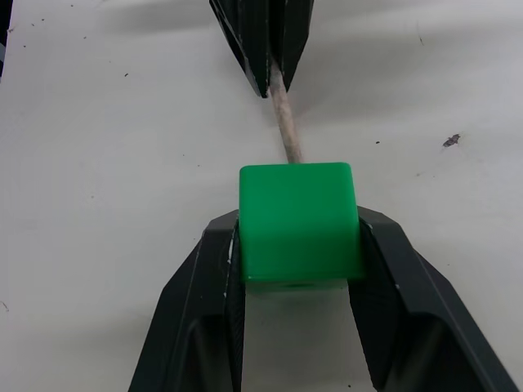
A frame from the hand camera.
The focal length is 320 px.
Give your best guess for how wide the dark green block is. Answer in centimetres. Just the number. 2.8
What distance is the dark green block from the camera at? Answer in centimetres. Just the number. 7.4
